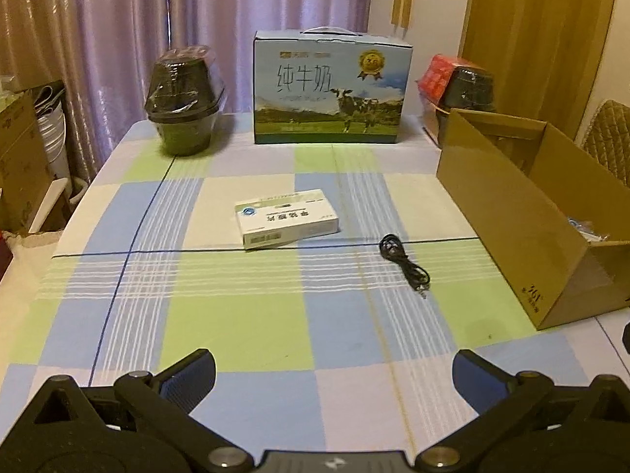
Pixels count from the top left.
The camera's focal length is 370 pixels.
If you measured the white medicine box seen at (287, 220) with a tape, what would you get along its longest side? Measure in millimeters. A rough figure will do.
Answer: 123
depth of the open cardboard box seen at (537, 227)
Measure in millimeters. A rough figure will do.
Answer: 360
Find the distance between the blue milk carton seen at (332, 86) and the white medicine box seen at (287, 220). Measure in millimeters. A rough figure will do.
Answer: 298
